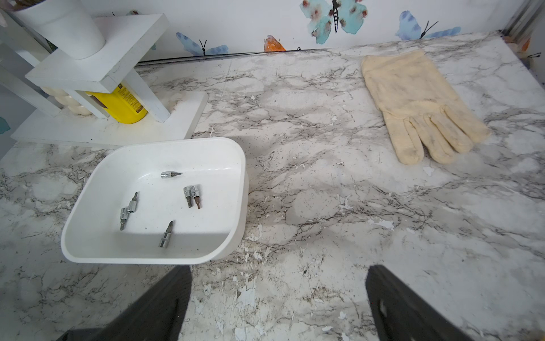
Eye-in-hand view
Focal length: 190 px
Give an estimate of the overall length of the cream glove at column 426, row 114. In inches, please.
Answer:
9.6 inches.
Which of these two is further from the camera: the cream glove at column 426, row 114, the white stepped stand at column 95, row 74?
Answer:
The cream glove.
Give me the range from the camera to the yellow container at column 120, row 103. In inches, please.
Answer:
14.0 inches.
